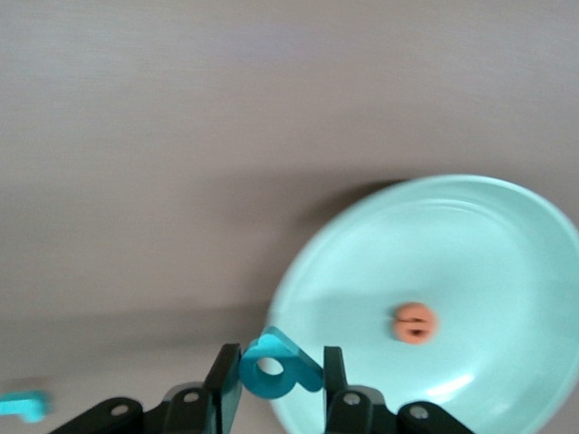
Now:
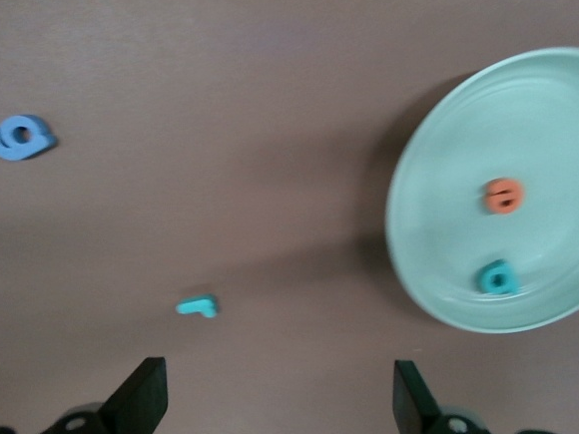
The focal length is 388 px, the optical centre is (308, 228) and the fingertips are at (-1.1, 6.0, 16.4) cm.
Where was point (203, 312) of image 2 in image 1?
[23, 415]
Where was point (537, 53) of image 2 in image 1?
[484, 179]
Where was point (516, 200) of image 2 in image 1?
[427, 332]
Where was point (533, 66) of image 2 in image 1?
[476, 191]
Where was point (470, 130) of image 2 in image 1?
[400, 236]
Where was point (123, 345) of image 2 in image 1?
out of view
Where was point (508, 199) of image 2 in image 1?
[419, 328]
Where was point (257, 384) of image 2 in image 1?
out of view
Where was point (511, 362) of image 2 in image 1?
out of view
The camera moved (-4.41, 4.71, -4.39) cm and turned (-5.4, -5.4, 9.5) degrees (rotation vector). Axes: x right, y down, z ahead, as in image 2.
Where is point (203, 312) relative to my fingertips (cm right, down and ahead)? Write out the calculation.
Same point in image 1: (23, 415)
Lens distortion: small
Corrected for the turn = (23, 415) rotated by (5.4, 5.4, -9.5) degrees = (114, 400)
Disparity in x = 114 − 203 = -89 px
Pixels from centre = 114 − 308 = -194 px
Depth = (focal length × move right − pixels from centre × move ahead) ÷ disparity = (388 × (-4.41) − (-194) × (-4.39)) ÷ (-89) = (-1711.08 − 851.66) ÷ (-89) = -2562.74 ÷ (-89) = 28.8 cm
Right of the camera = (x − centre x) × depth ÷ focal length = (203 − 308) × 28.8 ÷ 388 = -7.8 cm
Down from the camera = (y − centre y) × depth ÷ focal length = (312 − 228) × 28.8 ÷ 388 = 6.2 cm
Offset = (right, down, depth) − fingertips = (-7.8, 6.2, 28.8) − (-1.1, 6.0, 16.4) = (-6.7, 0.2, 12.4) cm
Would closing now pinch that exact spot? no
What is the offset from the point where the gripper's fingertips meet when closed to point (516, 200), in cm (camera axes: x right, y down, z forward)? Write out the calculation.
Same point in image 1: (427, 332)
Lens distortion: small
Corrected for the turn = (427, 332) rotated by (5.4, 5.4, -9.5) degrees = (479, 273)
Disparity in y = 273 − 200 = 73 px
Pixels from centre = 273 − 228 = 45 px
Depth = (focal length × move down − pixels from centre × move ahead) ÷ disparity = (388 × 4.71 − 45 × (-4.39)) ÷ 73 = (1827.48 − (-197.55)) ÷ 73 = 2025.03 ÷ 73 = 27.7 cm
Right of the camera = (x − centre x) × depth ÷ focal length = (516 − 308) × 27.7 ÷ 388 = 14.8 cm
Down from the camera = (y − centre y) × depth ÷ focal length = (200 − 228) × 27.7 ÷ 388 = -2.0 cm
Offset = (right, down, depth) − fingertips = (14.8, -2.0, 27.7) − (-1.1, 6.0, 16.4) = (15.9, -8.0, 11.3) cm
Would closing now pinch that exact spot? no
